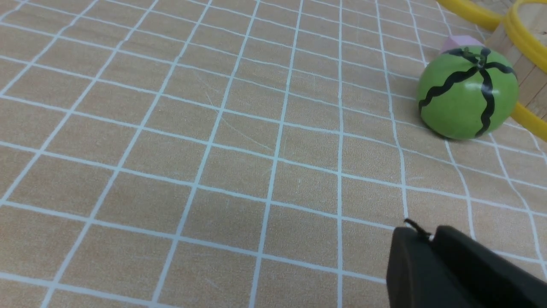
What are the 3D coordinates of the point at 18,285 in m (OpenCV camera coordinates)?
(-0.120, 0.059, 0.181)

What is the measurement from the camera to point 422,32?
18.90 inches

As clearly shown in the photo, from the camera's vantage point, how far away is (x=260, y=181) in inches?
10.11

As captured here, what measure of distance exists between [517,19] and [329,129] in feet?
0.815

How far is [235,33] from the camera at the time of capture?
1.241ft

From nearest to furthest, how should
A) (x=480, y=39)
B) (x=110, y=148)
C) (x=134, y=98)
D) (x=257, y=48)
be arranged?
(x=110, y=148) < (x=134, y=98) < (x=257, y=48) < (x=480, y=39)

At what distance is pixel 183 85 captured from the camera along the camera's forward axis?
30.6cm

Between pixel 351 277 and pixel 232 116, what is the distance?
0.478 feet

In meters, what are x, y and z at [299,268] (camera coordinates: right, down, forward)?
(0.014, 0.062, 0.220)

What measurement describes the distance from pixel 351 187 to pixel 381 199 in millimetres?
23

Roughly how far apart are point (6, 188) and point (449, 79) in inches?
11.93

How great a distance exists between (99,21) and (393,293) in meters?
0.335

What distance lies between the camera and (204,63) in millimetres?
332

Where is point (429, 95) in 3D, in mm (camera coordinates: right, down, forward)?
(124, -51, 314)

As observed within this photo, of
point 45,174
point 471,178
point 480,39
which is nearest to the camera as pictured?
point 45,174

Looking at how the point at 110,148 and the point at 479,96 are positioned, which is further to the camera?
the point at 479,96

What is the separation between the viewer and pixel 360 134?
1.031 ft

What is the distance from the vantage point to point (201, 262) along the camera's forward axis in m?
0.209

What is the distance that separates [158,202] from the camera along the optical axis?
22.8cm

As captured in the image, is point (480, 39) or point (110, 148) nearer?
point (110, 148)

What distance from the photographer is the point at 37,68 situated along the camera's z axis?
11.06 inches
